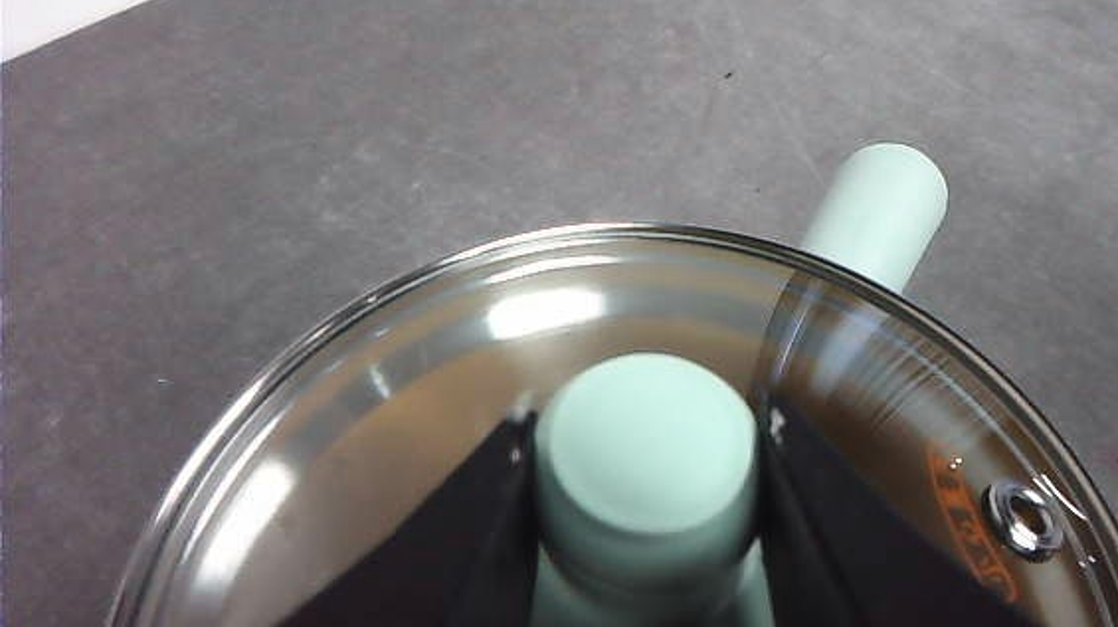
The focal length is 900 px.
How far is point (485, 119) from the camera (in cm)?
45.0
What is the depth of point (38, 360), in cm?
33.8
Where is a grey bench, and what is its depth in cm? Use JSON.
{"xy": [592, 16], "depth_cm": 51.8}
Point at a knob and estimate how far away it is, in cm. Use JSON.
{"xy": [650, 457], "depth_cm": 11.0}
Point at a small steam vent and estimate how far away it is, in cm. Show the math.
Location: (1025, 517)
Edge pixels: (998, 535), (1049, 505)
Span in the image = √((1049 − 998)² + (535 − 505)²) = 59 px
Real span ≈ 1.0 cm
Distance from the camera = focal length × real span / span in the image = 900 × 1.0 / 59 = 15.3 cm
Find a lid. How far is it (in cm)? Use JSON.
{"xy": [394, 434], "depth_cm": 16.8}
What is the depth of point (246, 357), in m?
0.343
